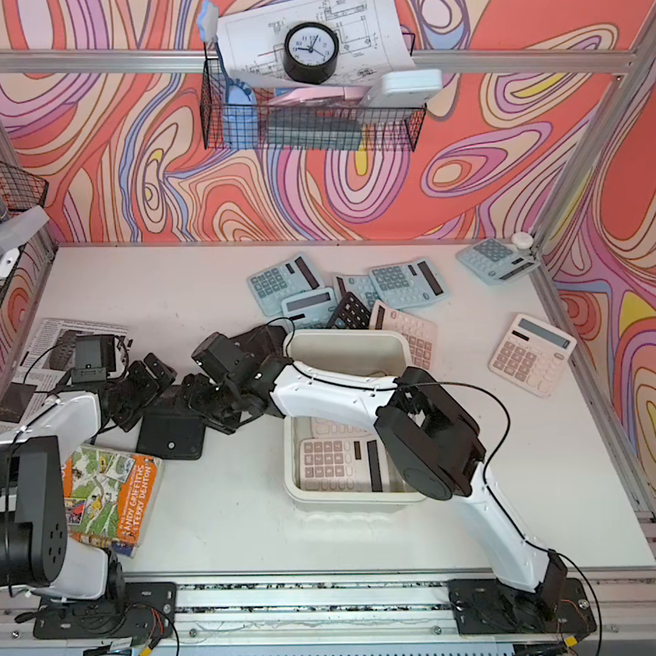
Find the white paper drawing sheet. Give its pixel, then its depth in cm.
(365, 20), 84.2 cm
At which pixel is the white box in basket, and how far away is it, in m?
(416, 85), 0.723 m
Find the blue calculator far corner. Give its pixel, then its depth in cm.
(491, 259), 117.0 cm
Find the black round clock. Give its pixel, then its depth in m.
(312, 48), 0.799 m
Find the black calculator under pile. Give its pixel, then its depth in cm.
(354, 312), 102.4 cm
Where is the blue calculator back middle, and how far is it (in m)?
(400, 284), 1.114 m
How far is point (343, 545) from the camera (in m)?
0.821
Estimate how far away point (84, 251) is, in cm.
126.4
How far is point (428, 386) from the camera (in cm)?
58.5
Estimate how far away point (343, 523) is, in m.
0.835
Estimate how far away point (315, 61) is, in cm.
79.8
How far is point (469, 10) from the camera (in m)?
0.875
